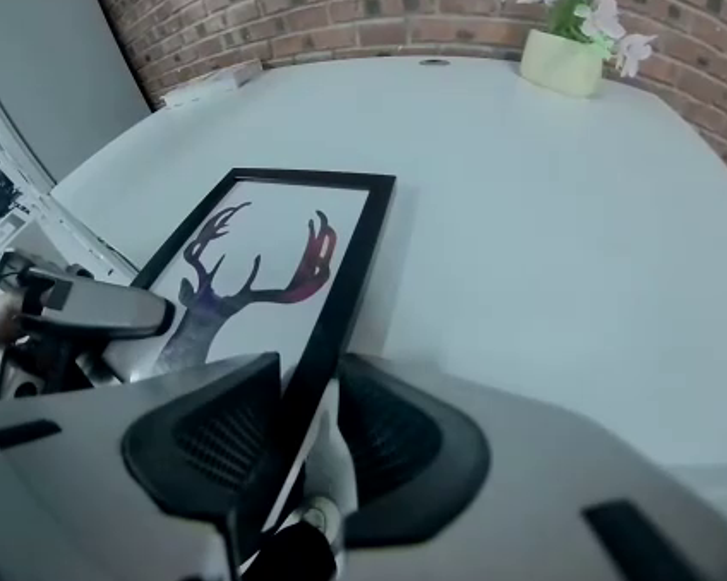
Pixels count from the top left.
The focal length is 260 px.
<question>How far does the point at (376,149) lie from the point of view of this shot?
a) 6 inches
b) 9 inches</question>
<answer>b) 9 inches</answer>
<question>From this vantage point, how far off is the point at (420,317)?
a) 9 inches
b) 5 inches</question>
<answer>b) 5 inches</answer>
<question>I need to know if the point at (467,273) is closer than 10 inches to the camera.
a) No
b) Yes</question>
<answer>b) Yes</answer>
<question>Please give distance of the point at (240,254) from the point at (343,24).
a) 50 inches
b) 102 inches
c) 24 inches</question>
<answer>c) 24 inches</answer>
